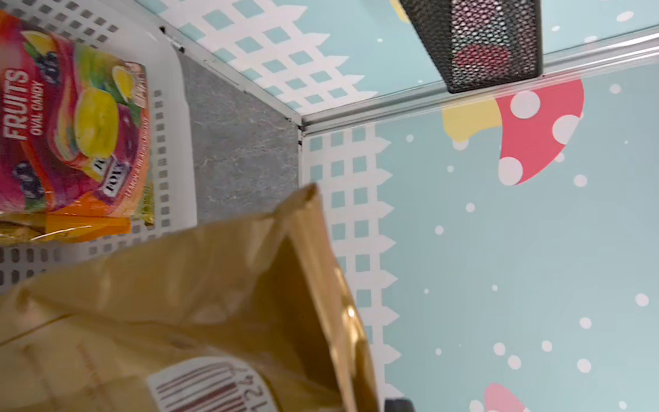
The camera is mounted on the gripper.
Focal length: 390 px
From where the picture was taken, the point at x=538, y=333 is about 0.563 metres away.
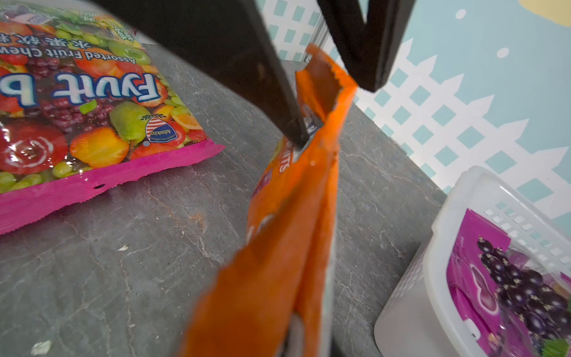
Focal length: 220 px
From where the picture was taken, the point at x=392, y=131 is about 0.529 metres away.
